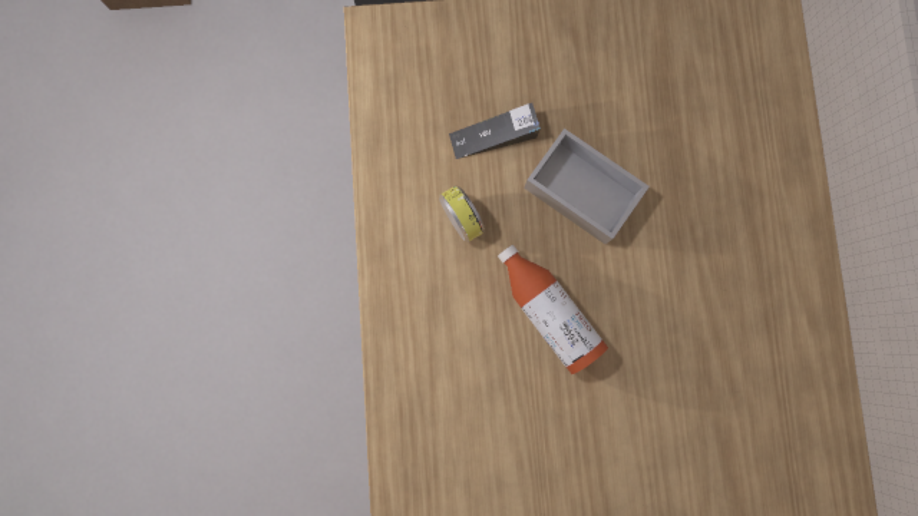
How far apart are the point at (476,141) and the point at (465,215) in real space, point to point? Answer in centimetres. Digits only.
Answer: 15
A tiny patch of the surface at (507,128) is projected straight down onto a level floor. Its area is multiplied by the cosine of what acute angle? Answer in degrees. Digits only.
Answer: 19
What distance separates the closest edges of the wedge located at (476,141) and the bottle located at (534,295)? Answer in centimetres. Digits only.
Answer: 16
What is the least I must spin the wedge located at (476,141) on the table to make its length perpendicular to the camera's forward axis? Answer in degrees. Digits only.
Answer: 15
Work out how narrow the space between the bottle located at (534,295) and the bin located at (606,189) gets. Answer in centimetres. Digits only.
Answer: 9
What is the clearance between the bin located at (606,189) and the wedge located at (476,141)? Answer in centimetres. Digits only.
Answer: 3
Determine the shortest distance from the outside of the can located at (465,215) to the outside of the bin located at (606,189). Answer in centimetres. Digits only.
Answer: 9
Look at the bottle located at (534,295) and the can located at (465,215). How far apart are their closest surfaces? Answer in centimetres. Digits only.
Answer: 4
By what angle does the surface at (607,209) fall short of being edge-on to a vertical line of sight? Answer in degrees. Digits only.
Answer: 90
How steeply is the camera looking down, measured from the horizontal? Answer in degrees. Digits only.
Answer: 82
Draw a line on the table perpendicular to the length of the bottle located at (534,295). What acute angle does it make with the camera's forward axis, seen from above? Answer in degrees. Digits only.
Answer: 53
